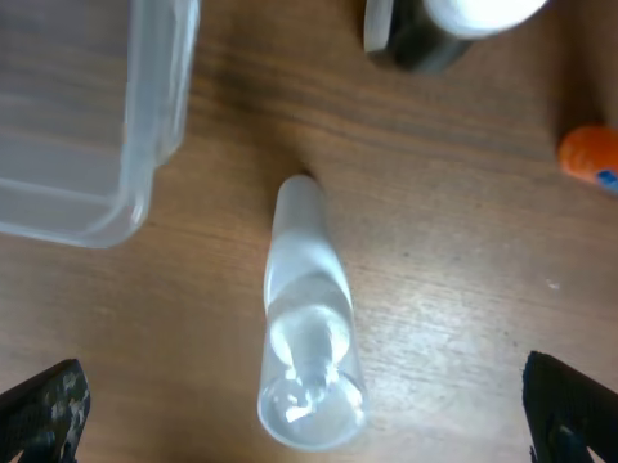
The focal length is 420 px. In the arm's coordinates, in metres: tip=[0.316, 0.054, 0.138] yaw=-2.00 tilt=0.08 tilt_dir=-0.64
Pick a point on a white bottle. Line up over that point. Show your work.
White bottle: pixel (313, 392)
Where the gripper would land: (286, 305)
Offset right in the image ≈ 0.007 m
Offset up in the image ≈ -0.015 m
Image right, in the arm's axes = (cos(yaw), sin(yaw)) = (cos(-2.00), sin(-2.00)) = (-0.416, -0.909)
Image up, in the arm's axes = (-sin(yaw), cos(yaw)) = (0.909, -0.416)
Move = offset right × image right + offset up × image up = 0.007 × (-0.416, -0.909) + (-0.015) × (0.909, -0.416) = (-0.017, 0.000) m
Target = tip + move = (0.316, 0.054) + (-0.017, 0.000) = (0.299, 0.054) m
Distance to move = √((-0.017)² + 0.000²) = 0.017 m
Lined up to begin with (within 0.02 m)? 0.017 < 0.02, so yes
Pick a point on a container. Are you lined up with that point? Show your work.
Container: pixel (32, 85)
Where the gripper would land: (286, 305)
Offset right in the image ≈ -0.130 m
Offset up in the image ≈ 0.061 m
Image right, in the arm's axes = (cos(yaw), sin(yaw)) = (cos(-2.00), sin(-2.00)) = (-0.416, -0.909)
Image up, in the arm's axes = (-sin(yaw), cos(yaw)) = (0.909, -0.416)
Move = offset right × image right + offset up × image up = -0.130 × (-0.416, -0.909) + 0.061 × (0.909, -0.416) = (0.110, 0.093) m
Target = tip + move = (0.316, 0.054) + (0.110, 0.093) = (0.426, 0.147) m
Distance to move = √(0.110² + 0.093²) = 0.144 m
Lined up (within 0.02 m)? 0.144 ≥ 0.02, so no
